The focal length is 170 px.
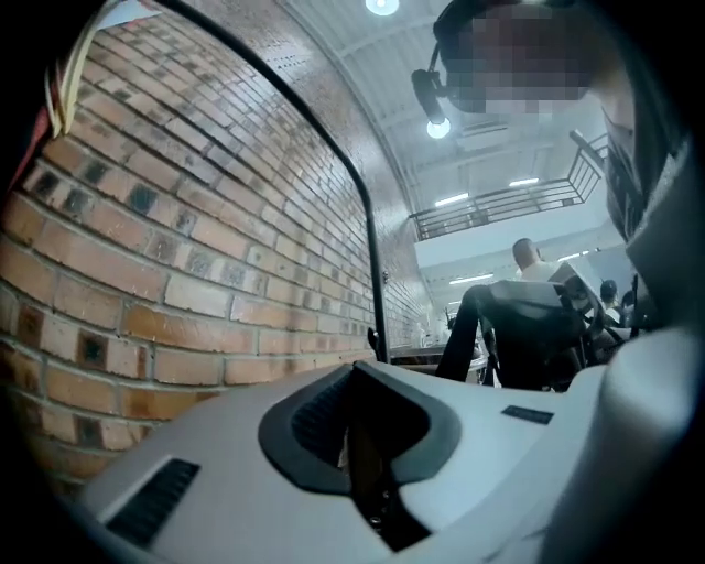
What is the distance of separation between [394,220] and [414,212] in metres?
3.161

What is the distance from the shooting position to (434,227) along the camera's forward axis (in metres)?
3.971

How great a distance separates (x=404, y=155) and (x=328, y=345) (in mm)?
5276

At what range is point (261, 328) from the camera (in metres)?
0.328

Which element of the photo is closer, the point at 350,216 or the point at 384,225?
the point at 350,216

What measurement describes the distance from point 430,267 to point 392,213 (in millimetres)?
2144

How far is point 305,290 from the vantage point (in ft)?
1.539

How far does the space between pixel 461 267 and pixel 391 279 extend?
10.913 ft

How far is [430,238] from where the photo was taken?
3.749 meters

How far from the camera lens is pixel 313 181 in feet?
1.937

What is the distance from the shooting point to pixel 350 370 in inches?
3.93

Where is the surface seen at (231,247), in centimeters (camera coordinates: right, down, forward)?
(-25.0, -7.0, 29.7)

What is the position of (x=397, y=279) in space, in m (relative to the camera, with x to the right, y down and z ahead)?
(0.400, -0.017, 1.482)

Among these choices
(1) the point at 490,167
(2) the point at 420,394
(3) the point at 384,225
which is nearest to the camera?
(2) the point at 420,394

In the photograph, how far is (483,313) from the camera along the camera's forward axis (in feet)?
0.394

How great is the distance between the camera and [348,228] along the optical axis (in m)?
0.789

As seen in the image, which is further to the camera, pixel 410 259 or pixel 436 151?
pixel 436 151
